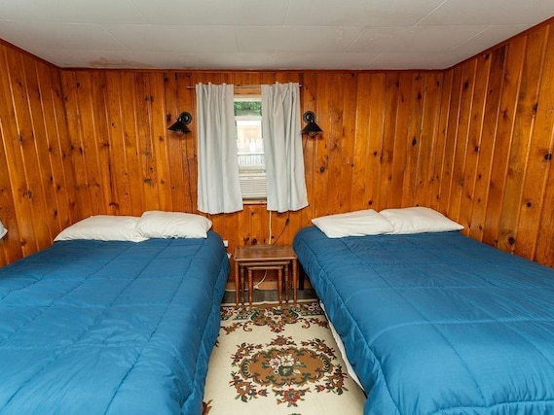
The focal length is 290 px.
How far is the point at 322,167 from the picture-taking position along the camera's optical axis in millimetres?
2847

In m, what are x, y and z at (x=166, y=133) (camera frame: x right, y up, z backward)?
(-1.05, 0.70, -2.65)

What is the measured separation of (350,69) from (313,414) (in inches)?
105

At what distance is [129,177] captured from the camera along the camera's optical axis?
8.82 ft

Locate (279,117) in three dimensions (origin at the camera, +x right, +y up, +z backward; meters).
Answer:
(0.02, 0.84, -2.64)

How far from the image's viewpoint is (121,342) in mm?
1054

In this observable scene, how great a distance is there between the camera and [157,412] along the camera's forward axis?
0.82 meters

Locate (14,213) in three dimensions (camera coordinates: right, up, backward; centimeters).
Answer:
(-185, -4, -193)

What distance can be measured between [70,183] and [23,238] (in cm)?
73

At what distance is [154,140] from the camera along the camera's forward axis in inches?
104

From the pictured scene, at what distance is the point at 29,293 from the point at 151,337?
84 centimetres

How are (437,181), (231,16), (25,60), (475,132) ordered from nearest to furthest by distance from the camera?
(231,16)
(25,60)
(475,132)
(437,181)

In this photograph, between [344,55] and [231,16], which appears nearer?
[231,16]

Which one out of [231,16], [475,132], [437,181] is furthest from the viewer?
[437,181]

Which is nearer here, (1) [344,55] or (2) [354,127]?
(1) [344,55]

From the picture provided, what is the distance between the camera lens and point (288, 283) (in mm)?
2883

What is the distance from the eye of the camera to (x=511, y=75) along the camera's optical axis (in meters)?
2.10

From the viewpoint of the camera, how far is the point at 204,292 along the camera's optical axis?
160 centimetres

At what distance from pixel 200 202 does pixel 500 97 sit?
2.58m

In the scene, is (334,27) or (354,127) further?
(354,127)

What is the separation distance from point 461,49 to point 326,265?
1.95 m

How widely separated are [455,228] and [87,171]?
3.43 metres

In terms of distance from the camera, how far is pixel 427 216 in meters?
2.66
